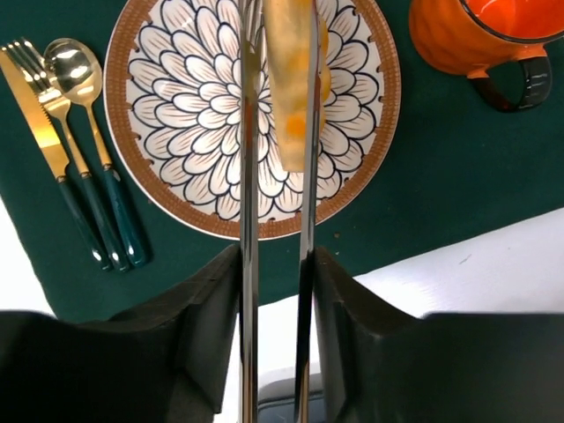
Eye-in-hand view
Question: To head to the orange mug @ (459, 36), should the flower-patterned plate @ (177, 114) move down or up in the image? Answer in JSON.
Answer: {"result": "up"}

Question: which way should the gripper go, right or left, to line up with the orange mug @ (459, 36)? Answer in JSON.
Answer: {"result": "right"}

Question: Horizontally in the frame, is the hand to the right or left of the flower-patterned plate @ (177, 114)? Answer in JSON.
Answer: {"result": "right"}

